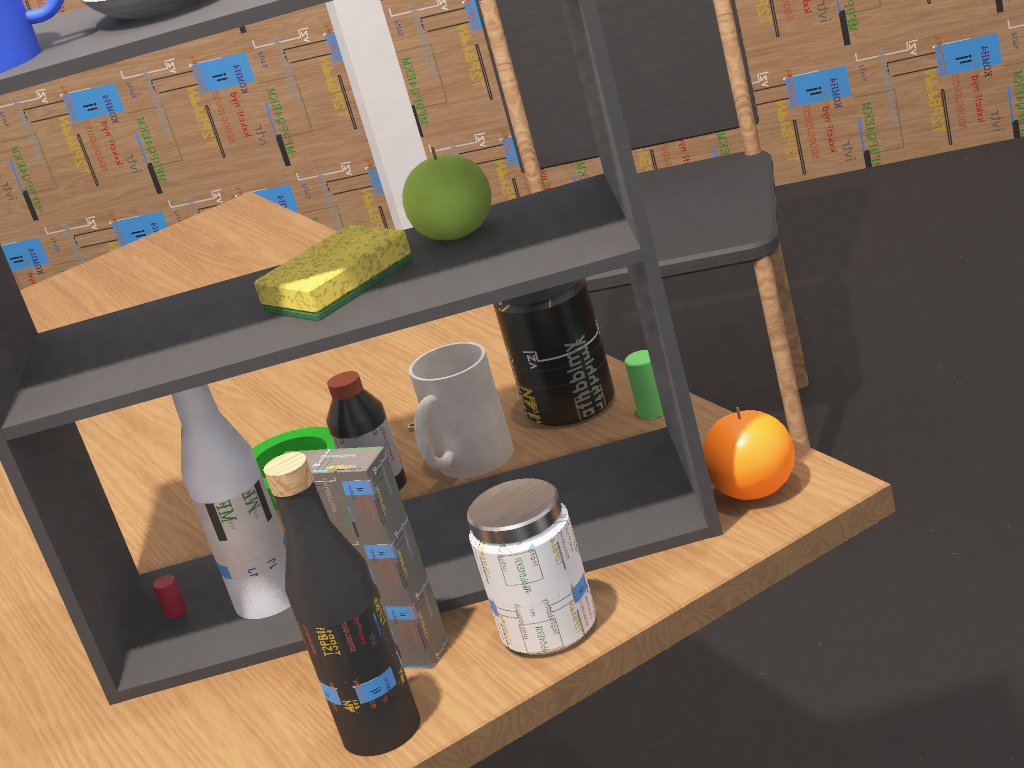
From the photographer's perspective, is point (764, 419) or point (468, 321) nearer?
point (764, 419)

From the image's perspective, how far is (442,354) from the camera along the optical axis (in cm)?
159.2

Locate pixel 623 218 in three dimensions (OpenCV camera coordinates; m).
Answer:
(0.087, -0.129, 1.331)

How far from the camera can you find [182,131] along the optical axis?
13.533 ft

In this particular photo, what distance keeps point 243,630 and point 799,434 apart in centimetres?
149.5

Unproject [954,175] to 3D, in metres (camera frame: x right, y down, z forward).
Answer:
(0.985, -0.464, 3.813)

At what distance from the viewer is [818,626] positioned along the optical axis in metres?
2.482

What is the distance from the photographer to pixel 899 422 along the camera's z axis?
9.614ft

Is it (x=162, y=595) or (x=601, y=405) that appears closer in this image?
(x=162, y=595)

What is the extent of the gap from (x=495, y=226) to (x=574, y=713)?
1.221 meters

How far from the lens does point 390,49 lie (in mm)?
3968

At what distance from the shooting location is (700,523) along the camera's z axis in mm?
1383

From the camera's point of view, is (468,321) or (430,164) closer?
(430,164)

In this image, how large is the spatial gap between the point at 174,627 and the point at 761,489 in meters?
0.506

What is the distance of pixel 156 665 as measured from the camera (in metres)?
1.404

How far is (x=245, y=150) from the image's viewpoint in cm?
413.0

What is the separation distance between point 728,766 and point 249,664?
1047mm

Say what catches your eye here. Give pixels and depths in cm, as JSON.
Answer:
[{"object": "jar", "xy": [556, 354], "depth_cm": 157.5}, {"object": "mug", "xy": [459, 411], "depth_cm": 154.2}]
